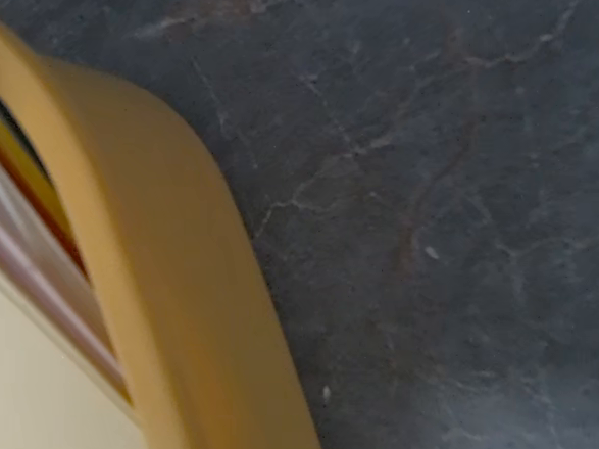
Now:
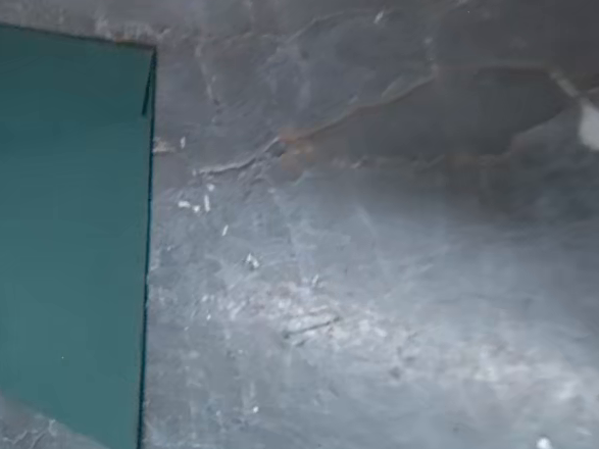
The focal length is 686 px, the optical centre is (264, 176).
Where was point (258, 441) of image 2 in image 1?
out of view
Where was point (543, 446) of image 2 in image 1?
out of view
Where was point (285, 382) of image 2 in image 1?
out of view
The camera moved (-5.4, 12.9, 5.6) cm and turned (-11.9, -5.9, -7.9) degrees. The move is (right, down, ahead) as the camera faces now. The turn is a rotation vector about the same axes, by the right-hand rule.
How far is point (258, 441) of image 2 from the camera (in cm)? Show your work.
In image 1: out of view, so can't triangulate
Depth ~ 17.5 cm
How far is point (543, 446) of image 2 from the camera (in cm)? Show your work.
In image 1: out of view, so can't triangulate
Depth ~ 13.9 cm
